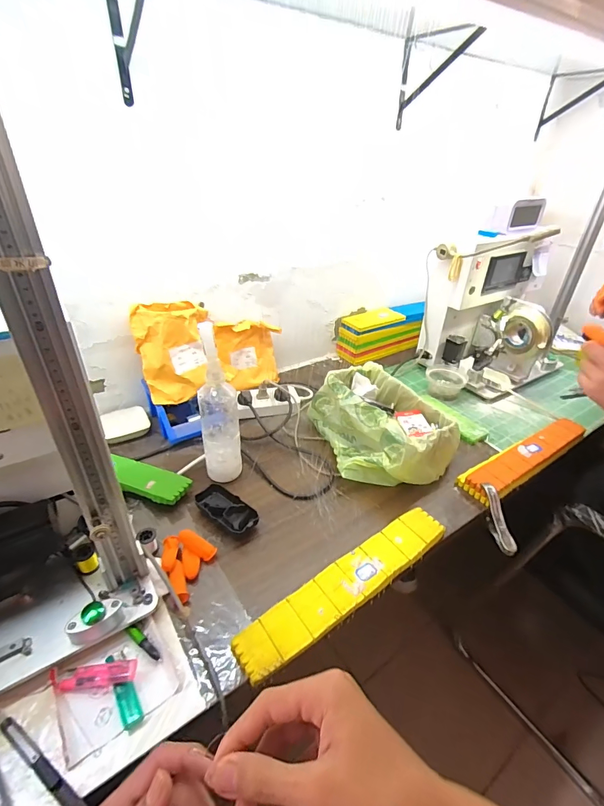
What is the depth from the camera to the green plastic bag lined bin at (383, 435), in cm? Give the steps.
Opposite edges: (312, 424), (458, 424)
Real size across the view ≈ 28.5 cm
Size in pixels = 458 - 312 = 146 px
Focal length ≈ 380 px
Distance = focal length · real size / size in pixels = 380 · 28.5 / 146 = 74.2 cm
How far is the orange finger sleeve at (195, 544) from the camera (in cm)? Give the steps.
Opposite edges: (179, 532), (214, 558)
Real size across the view ≈ 6.4 cm
Size in pixels = √((214 - 179)² + (558 - 532)²) = 44 px
Distance = focal length · real size / size in pixels = 380 · 6.4 / 44 = 55.3 cm
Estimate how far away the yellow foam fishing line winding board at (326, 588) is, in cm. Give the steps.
Opposite edges: (238, 665), (435, 519)
Real size across the view ≈ 34.2 cm
Size in pixels = √((435 - 238)² + (665 - 519)²) = 245 px
Distance = focal length · real size / size in pixels = 380 · 34.2 / 245 = 53.0 cm
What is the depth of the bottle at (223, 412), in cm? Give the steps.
Opposite edges: (207, 321), (227, 483)
Real size across the view ≈ 26.9 cm
Size in pixels = √((227 - 207)² + (483 - 321)²) = 163 px
Distance = focal length · real size / size in pixels = 380 · 26.9 / 163 = 62.7 cm
